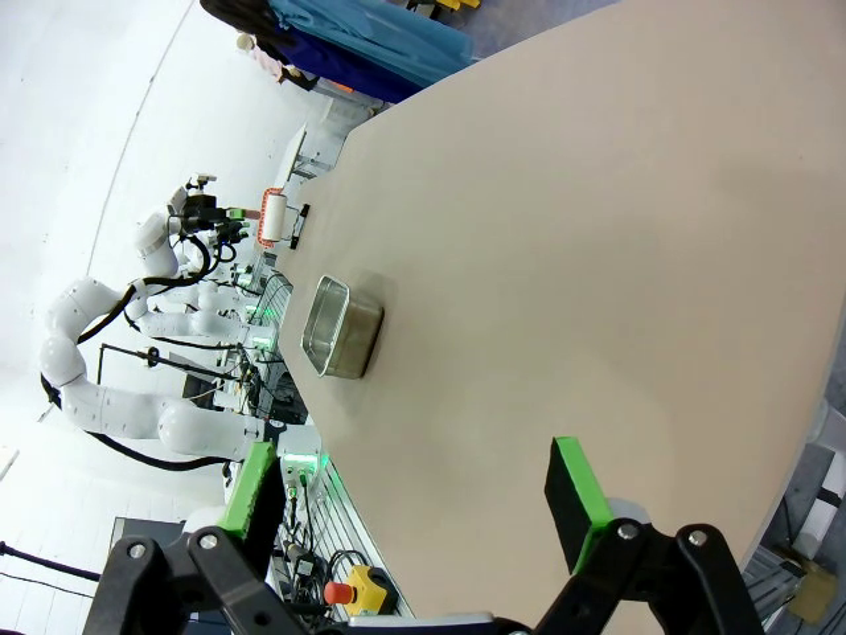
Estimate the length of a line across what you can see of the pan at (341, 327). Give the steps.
Physical size ≈ 11.6 cm
Edges: (326, 376), (354, 292)
Size in pixels = √((354 − 326)² + (376 − 292)²) = 89 px
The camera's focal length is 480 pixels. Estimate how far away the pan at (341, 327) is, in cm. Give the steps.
Depth = focal length × physical size ÷ size in pixels = 480 × 11.6 ÷ 89 = 62.6 cm
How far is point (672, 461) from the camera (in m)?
0.231
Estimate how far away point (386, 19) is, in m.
1.837
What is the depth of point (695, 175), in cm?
25.8
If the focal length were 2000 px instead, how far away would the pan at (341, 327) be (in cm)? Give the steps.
Depth = focal length × physical size ÷ size in pixels = 2000 × 11.6 ÷ 89 = 260.7 cm
